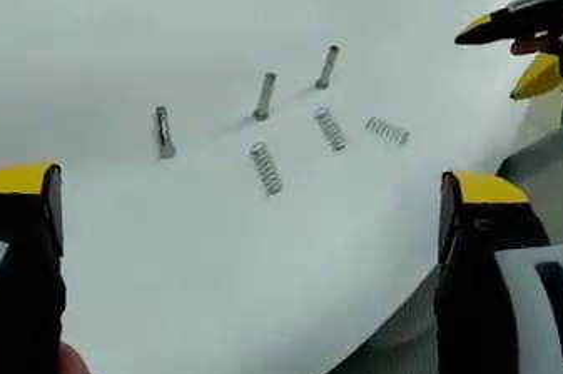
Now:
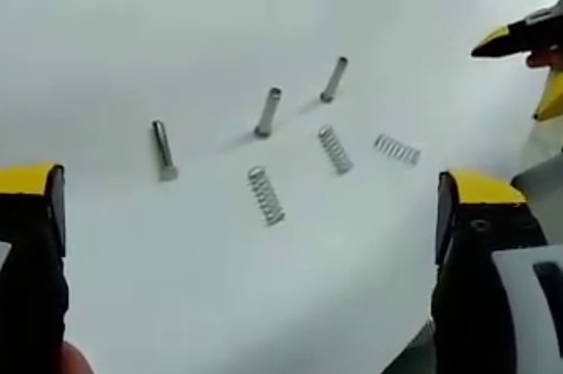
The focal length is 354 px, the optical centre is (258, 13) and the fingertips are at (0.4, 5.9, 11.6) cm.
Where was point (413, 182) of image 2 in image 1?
[404, 159]
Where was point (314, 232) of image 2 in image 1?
[313, 205]
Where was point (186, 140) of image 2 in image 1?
[189, 123]
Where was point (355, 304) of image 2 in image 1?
[349, 270]
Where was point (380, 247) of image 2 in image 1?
[372, 218]
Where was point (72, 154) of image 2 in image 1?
[79, 141]
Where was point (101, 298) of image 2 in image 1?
[103, 271]
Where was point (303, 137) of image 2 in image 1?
[300, 119]
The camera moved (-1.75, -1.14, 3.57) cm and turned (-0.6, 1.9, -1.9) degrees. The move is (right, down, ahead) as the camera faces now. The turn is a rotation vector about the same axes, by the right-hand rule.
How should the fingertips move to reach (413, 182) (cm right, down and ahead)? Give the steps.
Same point in image 1: (404, 159)
Lens distortion: too large to triangulate
Depth by eye: about 30.5 cm
Right of the camera: about 15.7 cm
Down from the camera: about 17.2 cm
Offset = (right, down, depth) - fingertips = (15.7, 17.2, 30.5) - (0.4, 5.9, 11.6) = (15.3, 11.3, 18.9) cm
Would closing now pinch that exact spot? no
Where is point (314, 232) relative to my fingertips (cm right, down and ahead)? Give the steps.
Same point in image 1: (313, 205)
Lens distortion: too large to triangulate
Depth by eye: about 24.8 cm
Right of the camera: about 4.6 cm
Down from the camera: about 18.1 cm
Offset = (right, down, depth) - fingertips = (4.6, 18.1, 24.8) - (0.4, 5.9, 11.6) = (4.2, 12.2, 13.2) cm
Would closing now pinch that exact spot? no
